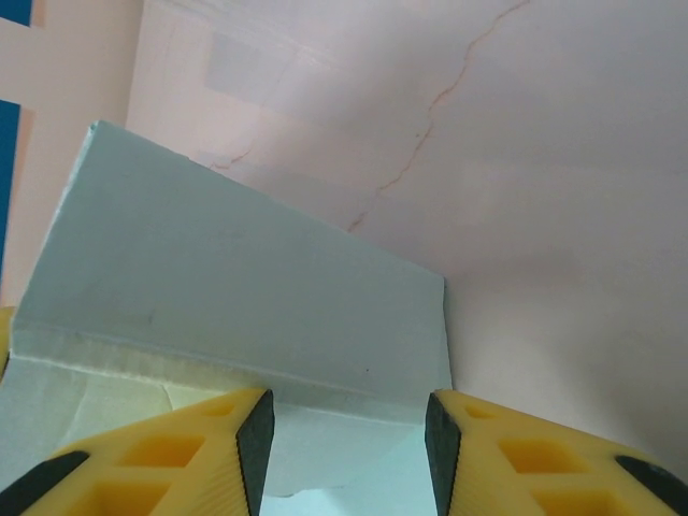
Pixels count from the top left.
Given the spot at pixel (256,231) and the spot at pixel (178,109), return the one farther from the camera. the spot at pixel (178,109)
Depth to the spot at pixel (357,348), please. 10.6 centimeters
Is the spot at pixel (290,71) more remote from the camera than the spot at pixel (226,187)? yes
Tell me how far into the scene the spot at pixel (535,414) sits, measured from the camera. 10.6 centimeters
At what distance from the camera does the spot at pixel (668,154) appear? 8.8 centimeters
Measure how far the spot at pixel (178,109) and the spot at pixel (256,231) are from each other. 35.9 centimeters
